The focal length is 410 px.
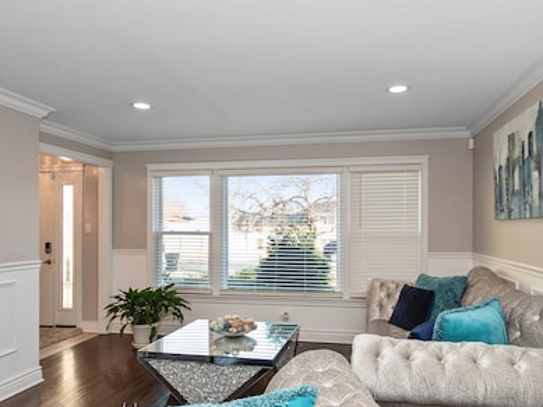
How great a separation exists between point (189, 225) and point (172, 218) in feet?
0.81

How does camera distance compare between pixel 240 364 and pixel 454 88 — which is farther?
pixel 454 88

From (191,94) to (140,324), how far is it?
2.69 m

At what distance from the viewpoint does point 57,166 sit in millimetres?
5685

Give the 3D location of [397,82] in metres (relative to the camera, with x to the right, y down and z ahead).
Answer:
(0.93, -0.89, 3.05)

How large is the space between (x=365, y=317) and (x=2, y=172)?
12.2 ft

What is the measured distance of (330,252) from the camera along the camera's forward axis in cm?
480

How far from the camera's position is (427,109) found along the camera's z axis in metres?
3.72

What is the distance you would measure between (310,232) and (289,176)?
0.71m

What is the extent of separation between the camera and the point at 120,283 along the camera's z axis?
17.6ft

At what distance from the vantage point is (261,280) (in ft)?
16.3

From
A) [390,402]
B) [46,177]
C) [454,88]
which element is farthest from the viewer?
[46,177]

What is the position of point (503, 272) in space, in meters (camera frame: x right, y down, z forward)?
(1.95, 0.58, 3.39)

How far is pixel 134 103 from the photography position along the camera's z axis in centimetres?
366

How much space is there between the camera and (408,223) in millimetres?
4596

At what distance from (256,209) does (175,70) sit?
7.91ft

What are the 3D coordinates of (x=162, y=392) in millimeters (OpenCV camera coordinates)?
(-878, 1537, 3345)

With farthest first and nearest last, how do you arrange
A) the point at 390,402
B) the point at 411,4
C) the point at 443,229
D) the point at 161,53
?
1. the point at 443,229
2. the point at 161,53
3. the point at 411,4
4. the point at 390,402

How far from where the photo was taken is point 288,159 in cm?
488

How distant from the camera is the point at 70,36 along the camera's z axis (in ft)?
7.85

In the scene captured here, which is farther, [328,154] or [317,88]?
[328,154]

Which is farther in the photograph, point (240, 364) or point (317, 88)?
point (317, 88)

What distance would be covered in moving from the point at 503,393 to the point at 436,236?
3142 mm
